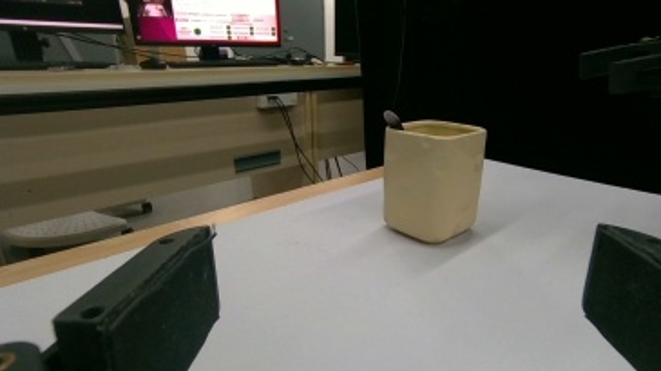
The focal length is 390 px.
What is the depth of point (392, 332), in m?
0.274
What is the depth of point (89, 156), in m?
1.224
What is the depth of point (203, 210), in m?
2.059
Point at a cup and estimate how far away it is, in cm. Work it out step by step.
Pixel: (435, 178)
Edge pixels: (384, 174), (479, 186)
Size in pixels = √((479 − 384)² + (186 − 174)²) = 96 px
True size ≈ 9.7 cm
Distance from the camera = focal length × true size / size in pixels = 390 × 9.7 / 96 = 39.4 cm
